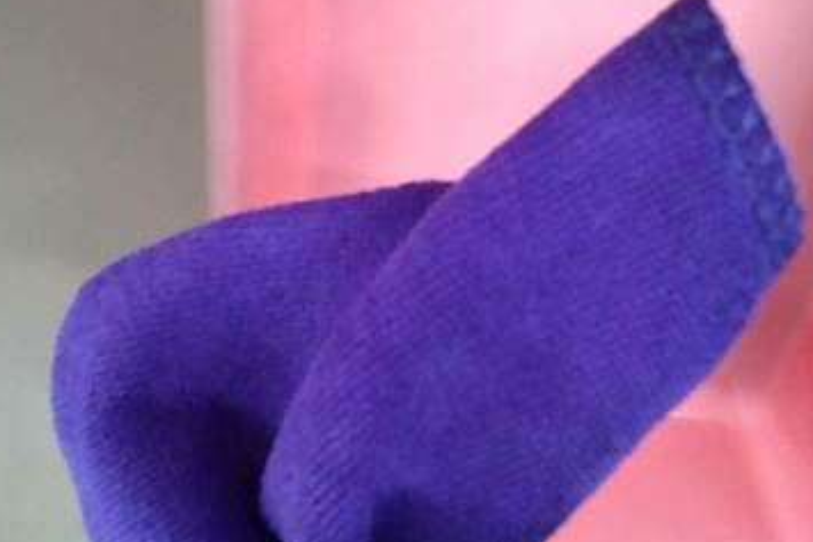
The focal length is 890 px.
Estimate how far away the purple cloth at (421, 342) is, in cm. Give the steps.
Physical size ≈ 6.4 cm
Endpoints: (265, 211), (597, 489)
Size in the image = √((597 − 265)² + (489 − 211)²) = 433 px
Depth = focal length × physical size / size in the image = 890 × 6.4 / 433 = 13.2 cm
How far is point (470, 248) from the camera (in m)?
0.122
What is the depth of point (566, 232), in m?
0.122
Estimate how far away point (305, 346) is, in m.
0.129
